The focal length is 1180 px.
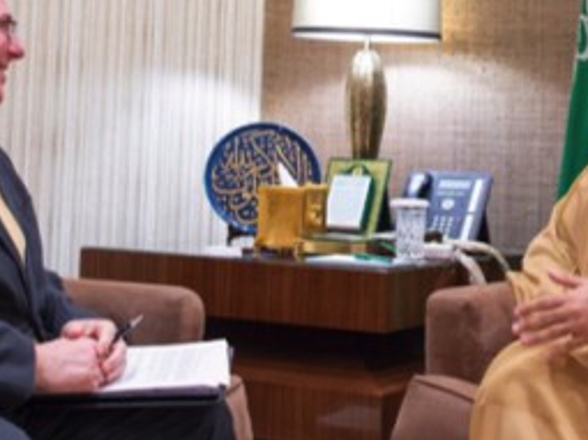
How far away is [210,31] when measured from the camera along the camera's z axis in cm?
359

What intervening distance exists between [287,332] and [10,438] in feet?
4.50

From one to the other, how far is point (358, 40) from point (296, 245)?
2.73ft

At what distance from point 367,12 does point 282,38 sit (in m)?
0.76

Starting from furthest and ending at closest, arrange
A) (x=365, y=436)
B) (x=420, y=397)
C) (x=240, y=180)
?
(x=240, y=180) > (x=365, y=436) > (x=420, y=397)

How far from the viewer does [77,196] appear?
10.4 feet

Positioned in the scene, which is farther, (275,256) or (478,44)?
(478,44)

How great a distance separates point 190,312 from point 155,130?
143cm

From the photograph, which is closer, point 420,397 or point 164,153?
point 420,397

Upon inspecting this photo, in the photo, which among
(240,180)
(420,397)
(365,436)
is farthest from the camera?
(240,180)

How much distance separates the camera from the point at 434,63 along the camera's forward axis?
11.5 feet

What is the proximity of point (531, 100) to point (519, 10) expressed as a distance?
26 centimetres

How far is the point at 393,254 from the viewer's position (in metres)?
2.89

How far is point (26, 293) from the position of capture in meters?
1.82

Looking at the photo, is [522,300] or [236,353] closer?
[522,300]

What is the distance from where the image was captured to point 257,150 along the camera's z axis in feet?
10.4

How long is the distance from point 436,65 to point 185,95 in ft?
2.47

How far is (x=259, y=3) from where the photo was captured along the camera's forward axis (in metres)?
3.79

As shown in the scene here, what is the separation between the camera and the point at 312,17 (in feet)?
10.3

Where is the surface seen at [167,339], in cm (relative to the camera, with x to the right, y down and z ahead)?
(-22, 21, 207)

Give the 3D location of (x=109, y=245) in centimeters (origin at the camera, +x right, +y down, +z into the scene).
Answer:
(-51, 7, 328)

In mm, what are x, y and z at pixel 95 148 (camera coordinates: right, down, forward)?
(-534, -194, 3204)

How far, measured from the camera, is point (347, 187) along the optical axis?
10.1ft
